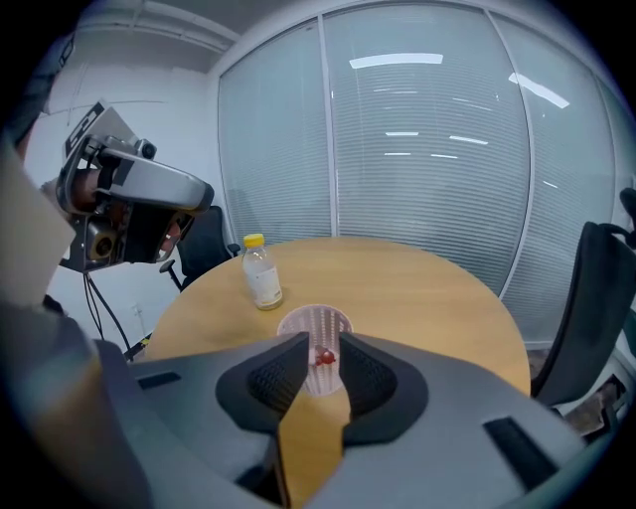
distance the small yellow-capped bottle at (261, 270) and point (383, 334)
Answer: 27.2 cm.
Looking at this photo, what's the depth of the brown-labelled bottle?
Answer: Not visible.
